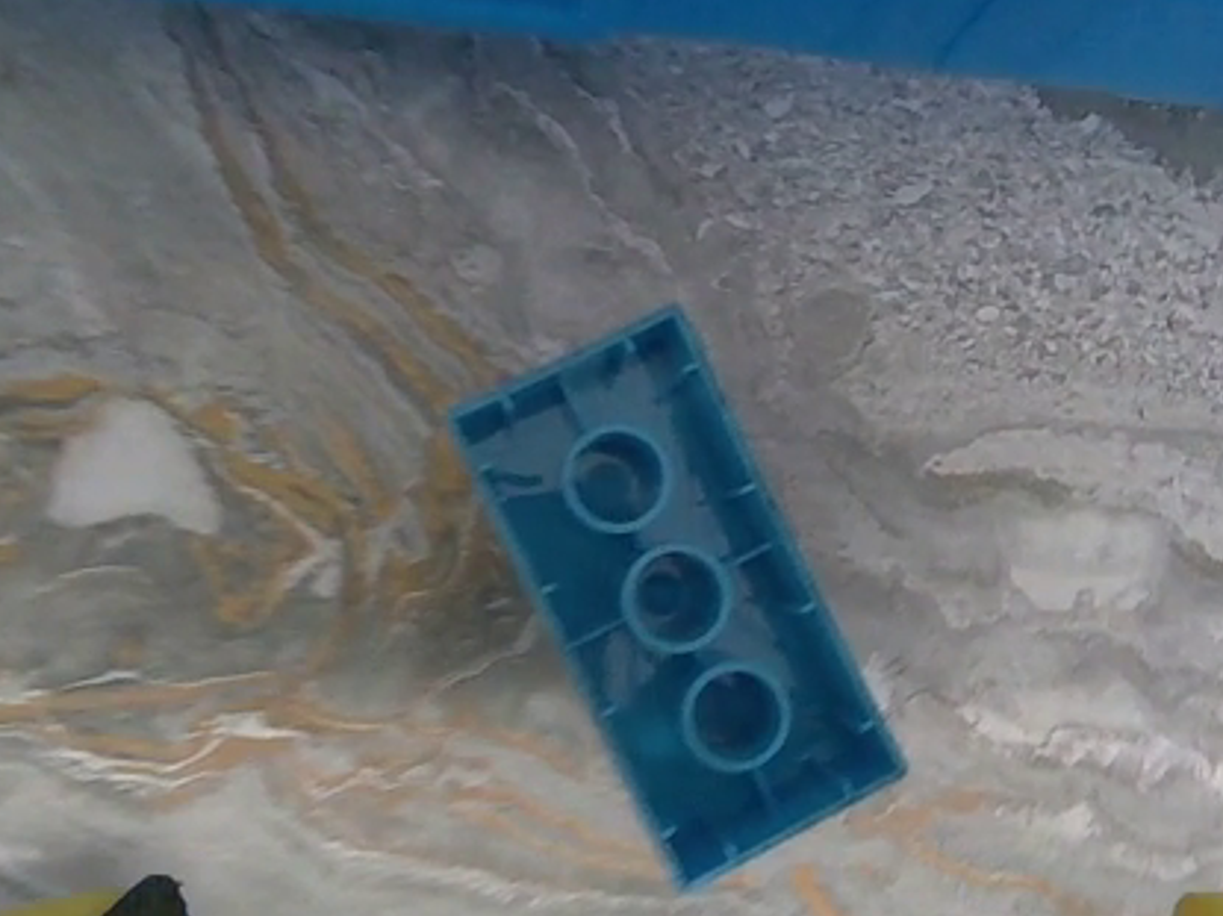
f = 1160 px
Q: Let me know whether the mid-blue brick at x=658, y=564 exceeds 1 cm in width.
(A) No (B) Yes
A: (B)
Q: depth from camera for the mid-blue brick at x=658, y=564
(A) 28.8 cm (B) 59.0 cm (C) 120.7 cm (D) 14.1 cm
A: (D)
